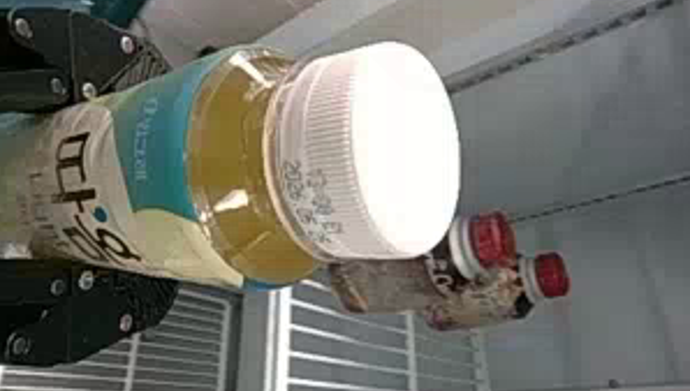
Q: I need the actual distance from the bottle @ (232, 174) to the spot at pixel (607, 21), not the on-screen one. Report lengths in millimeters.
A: 301 mm
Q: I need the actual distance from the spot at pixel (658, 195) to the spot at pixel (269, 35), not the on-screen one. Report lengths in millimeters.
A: 437 mm
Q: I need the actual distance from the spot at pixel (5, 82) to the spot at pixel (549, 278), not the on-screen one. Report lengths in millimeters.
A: 408 mm
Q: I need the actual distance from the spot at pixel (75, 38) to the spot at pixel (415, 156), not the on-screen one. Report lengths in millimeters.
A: 98 mm
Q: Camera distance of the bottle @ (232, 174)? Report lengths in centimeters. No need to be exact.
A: 10 cm
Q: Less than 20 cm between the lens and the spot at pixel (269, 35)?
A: no
